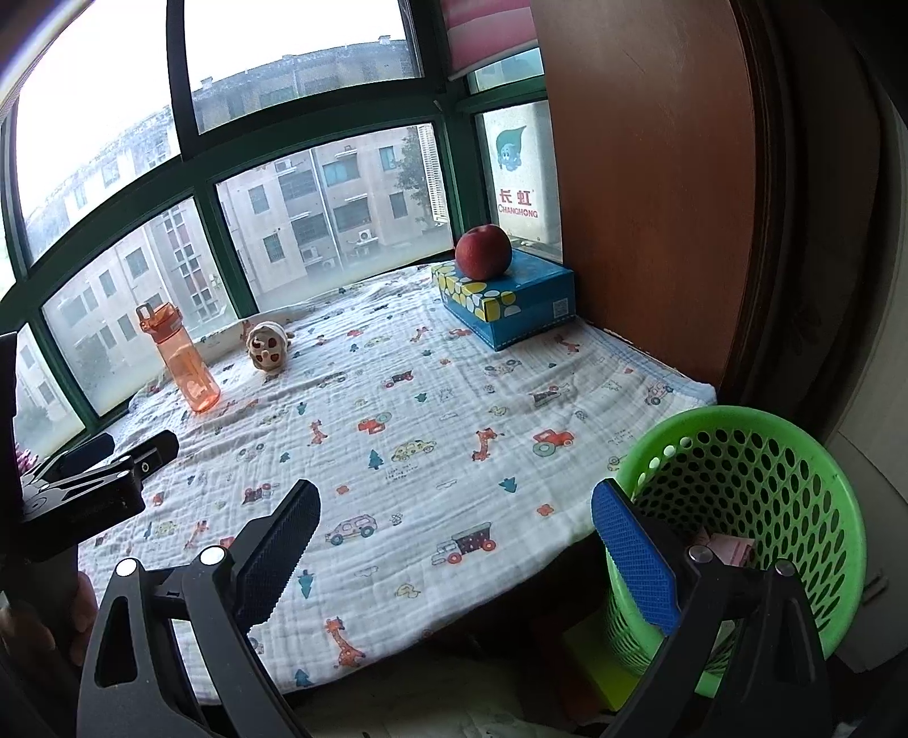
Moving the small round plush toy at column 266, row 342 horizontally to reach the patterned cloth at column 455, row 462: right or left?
Right.

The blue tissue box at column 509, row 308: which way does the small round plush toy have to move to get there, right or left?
Right.

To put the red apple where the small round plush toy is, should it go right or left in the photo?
Left.

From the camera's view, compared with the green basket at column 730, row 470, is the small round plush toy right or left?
Left.

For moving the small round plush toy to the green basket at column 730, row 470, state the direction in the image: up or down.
Down.

